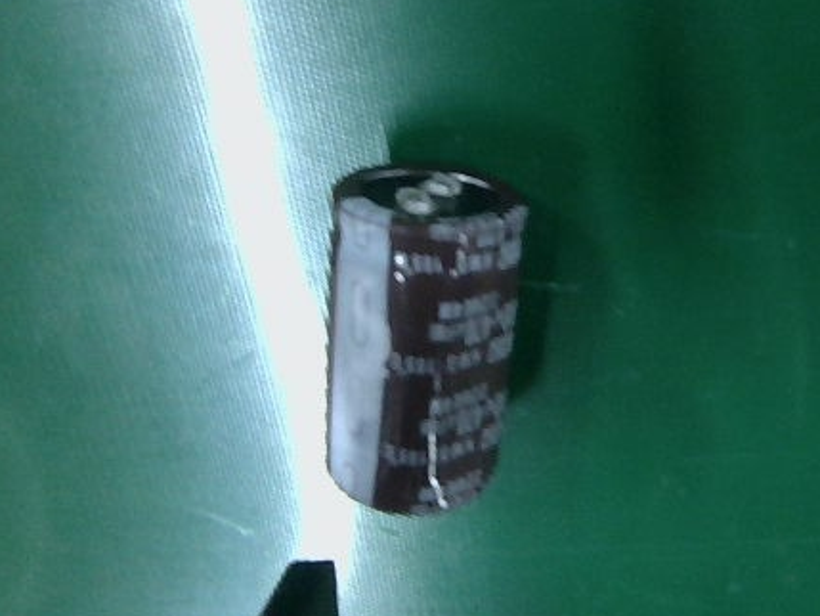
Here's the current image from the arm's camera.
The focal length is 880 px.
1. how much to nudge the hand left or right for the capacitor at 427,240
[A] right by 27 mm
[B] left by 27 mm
B
